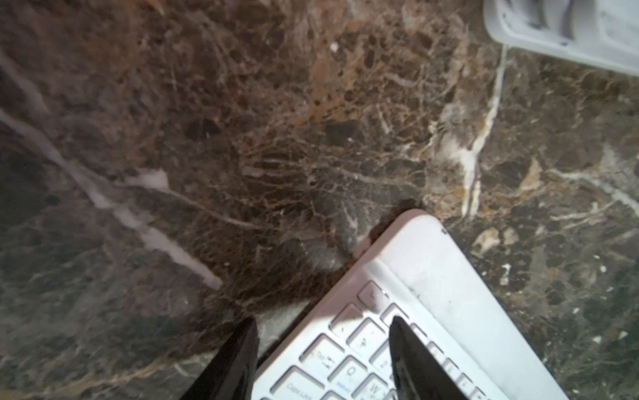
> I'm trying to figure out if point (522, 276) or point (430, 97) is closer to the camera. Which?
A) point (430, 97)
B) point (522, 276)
A
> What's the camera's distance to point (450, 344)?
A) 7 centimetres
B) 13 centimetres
B
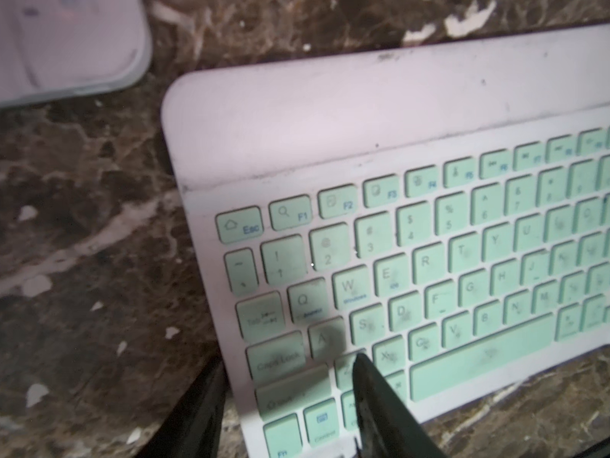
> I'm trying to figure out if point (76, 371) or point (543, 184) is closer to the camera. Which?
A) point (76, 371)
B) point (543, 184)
A
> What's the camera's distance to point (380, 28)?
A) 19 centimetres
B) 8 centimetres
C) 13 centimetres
B
